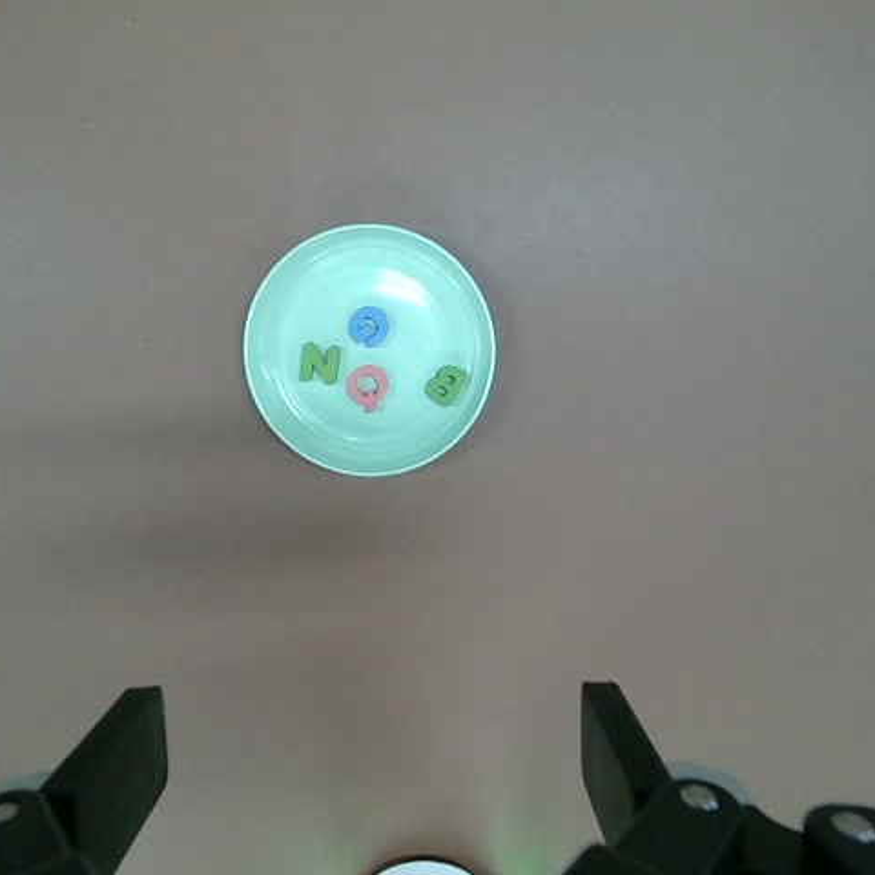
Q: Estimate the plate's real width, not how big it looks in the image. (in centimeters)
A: 20.0 cm
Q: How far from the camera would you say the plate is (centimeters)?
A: 57.6 cm
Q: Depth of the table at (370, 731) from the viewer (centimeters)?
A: 64.6 cm
